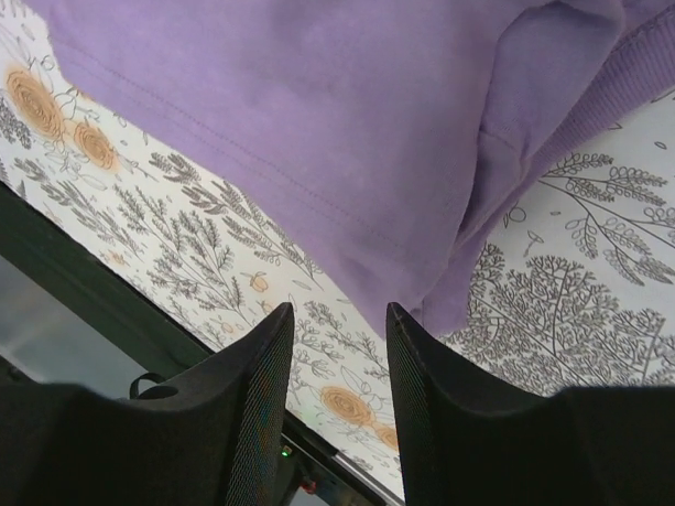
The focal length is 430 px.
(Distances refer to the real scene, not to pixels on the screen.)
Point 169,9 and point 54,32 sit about 6.3 centimeters from each other.
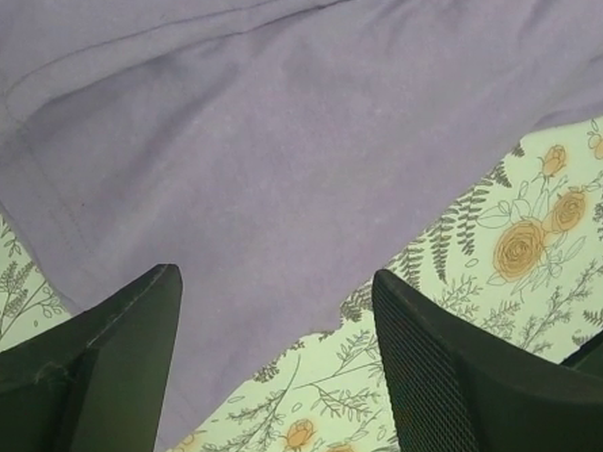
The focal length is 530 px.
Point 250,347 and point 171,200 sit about 9.2 centimeters from each other.
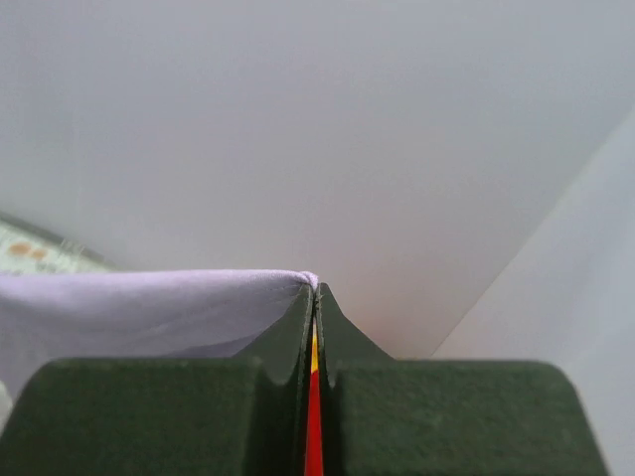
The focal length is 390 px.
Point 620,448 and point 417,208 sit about 39.3 centimeters from each other.
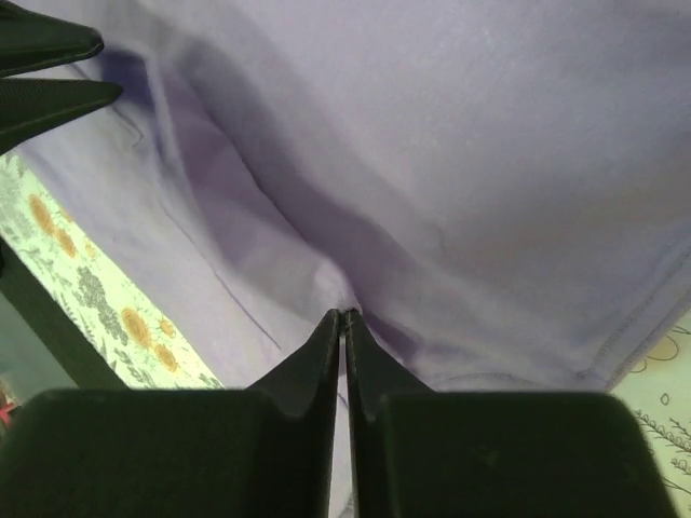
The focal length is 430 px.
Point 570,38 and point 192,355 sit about 31.4 centimeters from each other.
